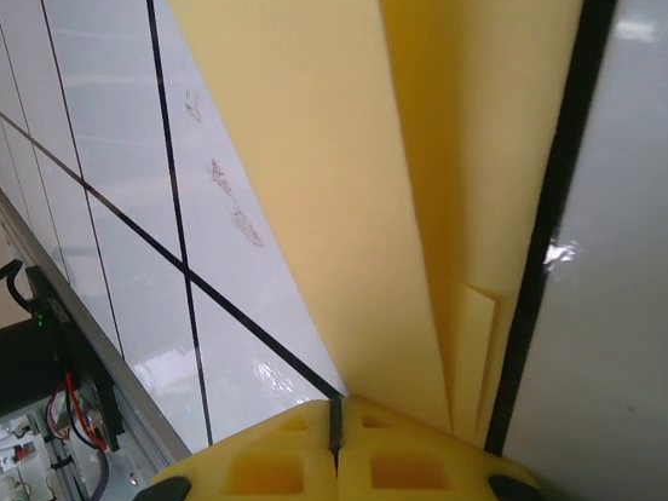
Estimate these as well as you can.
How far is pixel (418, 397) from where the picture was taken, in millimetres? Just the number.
78

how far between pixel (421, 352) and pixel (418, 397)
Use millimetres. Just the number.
9

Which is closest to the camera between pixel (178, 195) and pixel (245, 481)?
pixel (245, 481)

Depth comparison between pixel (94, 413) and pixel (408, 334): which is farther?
pixel (94, 413)

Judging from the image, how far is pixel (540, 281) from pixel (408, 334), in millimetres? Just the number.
24

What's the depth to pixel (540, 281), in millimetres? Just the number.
56

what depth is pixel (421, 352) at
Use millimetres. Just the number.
73

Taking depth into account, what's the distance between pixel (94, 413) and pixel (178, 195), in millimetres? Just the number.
253

